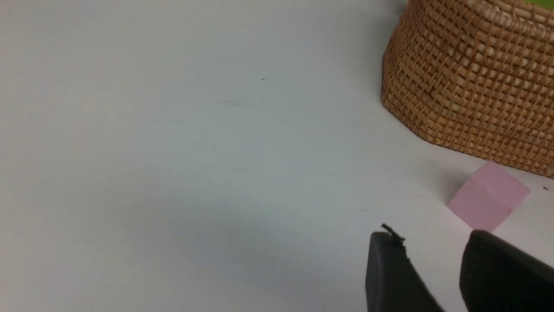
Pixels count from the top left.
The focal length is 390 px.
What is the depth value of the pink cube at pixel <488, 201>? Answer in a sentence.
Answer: The photo places the pink cube at pixel <488, 201> at a depth of 27.9 centimetres.
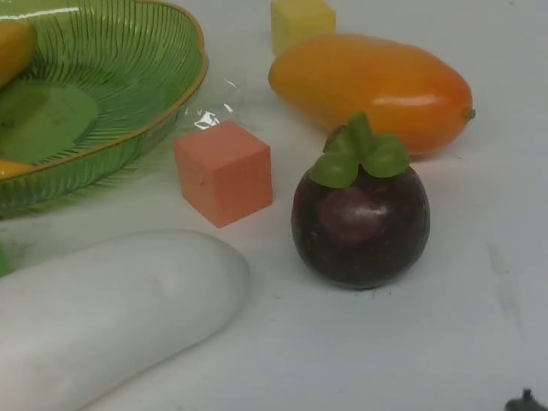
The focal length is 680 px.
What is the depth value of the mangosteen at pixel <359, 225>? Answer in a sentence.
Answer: The photo places the mangosteen at pixel <359, 225> at a depth of 28.6 centimetres.
